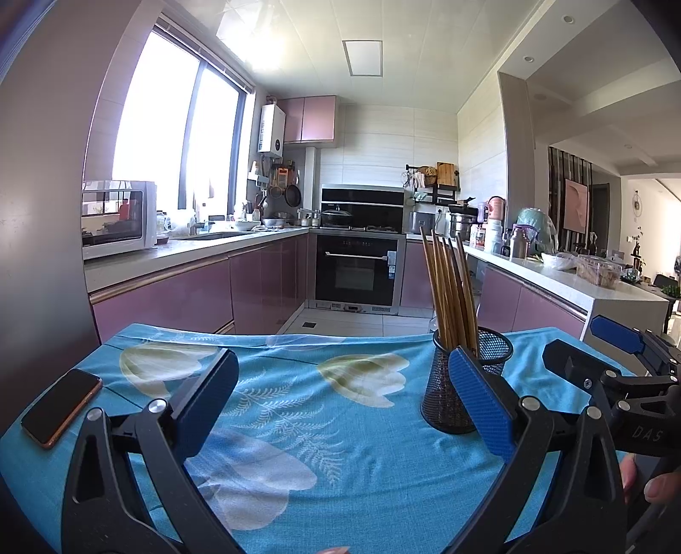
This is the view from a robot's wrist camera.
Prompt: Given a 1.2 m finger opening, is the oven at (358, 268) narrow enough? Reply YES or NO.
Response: YES

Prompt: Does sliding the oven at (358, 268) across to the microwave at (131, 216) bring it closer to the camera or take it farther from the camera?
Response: closer

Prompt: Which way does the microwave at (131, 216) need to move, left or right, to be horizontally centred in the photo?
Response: right

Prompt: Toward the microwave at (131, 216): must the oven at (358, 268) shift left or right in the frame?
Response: left

